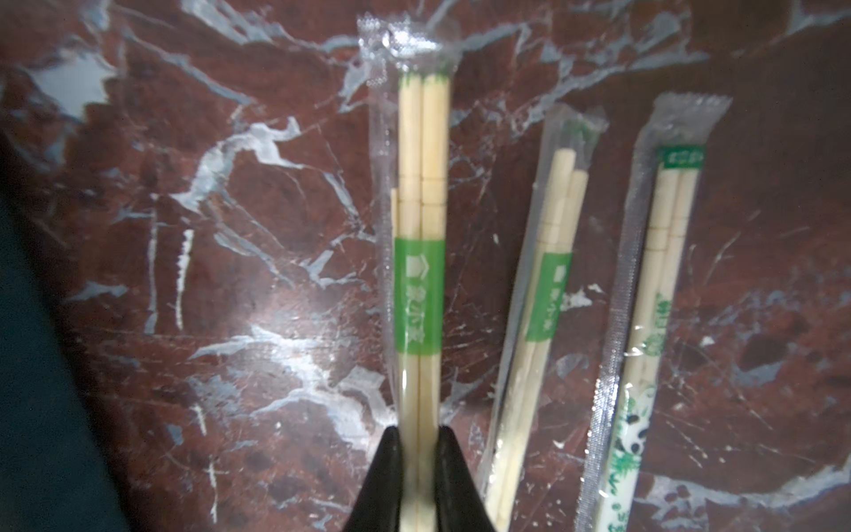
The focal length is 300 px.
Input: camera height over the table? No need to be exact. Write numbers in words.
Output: Ninety-three millimetres
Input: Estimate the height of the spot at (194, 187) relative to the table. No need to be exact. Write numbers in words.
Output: Zero millimetres
